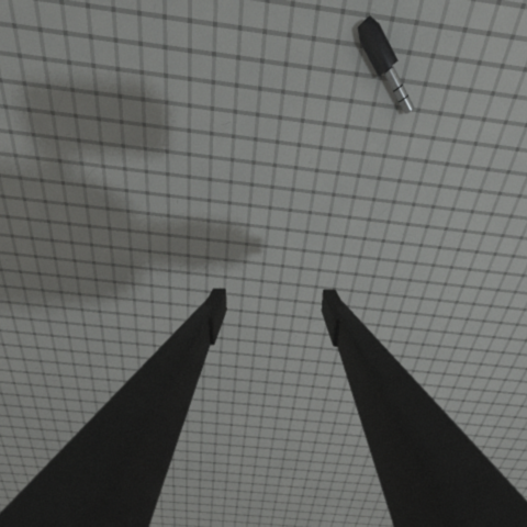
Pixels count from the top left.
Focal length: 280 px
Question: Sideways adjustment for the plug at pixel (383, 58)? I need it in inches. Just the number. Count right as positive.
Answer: 2.6

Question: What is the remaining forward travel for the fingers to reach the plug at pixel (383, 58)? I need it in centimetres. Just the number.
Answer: 8.3

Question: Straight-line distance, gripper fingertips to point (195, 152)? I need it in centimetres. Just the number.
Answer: 13.4

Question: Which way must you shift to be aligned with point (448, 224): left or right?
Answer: right

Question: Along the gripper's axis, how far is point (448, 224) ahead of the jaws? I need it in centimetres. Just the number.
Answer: 10.1

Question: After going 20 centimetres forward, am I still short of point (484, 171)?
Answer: No.

